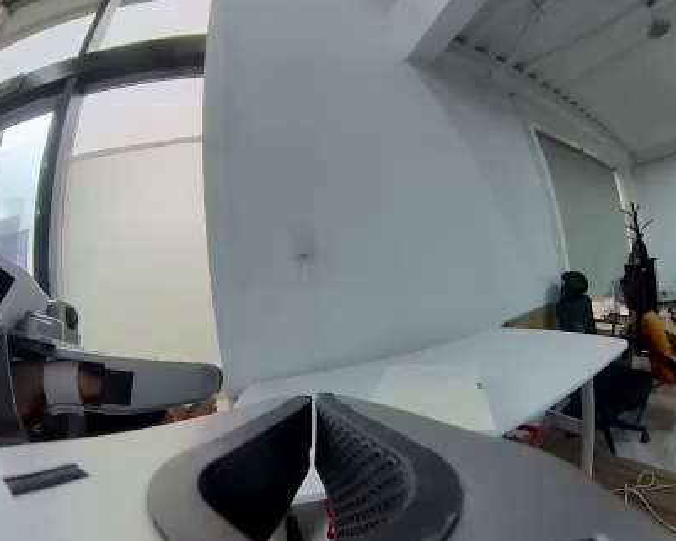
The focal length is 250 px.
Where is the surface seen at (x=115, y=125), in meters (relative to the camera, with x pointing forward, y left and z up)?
(1.035, 1.269, 0.846)

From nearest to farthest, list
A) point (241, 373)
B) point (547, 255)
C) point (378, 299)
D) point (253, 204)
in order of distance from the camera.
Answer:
point (241, 373), point (253, 204), point (378, 299), point (547, 255)

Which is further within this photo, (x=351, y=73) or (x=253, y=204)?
(x=351, y=73)

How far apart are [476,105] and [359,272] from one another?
1.491m

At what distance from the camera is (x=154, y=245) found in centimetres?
104.9

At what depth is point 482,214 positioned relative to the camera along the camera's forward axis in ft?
4.411

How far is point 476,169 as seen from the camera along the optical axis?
1.372m

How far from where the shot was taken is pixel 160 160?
3.634 ft

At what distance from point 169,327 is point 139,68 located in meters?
1.598

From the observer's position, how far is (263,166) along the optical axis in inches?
37.85

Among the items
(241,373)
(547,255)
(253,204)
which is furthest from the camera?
(547,255)

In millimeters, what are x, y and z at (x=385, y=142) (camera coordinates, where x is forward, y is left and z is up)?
(1166, -238, 626)

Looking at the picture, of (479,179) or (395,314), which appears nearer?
(395,314)

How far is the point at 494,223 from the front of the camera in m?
1.375

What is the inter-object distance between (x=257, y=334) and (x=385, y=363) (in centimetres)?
49.4

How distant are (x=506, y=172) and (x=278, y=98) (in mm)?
1471

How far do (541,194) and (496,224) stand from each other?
0.724 metres

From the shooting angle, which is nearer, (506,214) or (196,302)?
(196,302)

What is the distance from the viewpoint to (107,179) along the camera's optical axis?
3.275ft

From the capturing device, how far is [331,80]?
3.634 ft

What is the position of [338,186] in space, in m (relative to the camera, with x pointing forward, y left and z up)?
(1.059, -0.003, 0.362)

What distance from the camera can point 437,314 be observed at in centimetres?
116.9

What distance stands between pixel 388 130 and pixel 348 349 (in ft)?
3.480
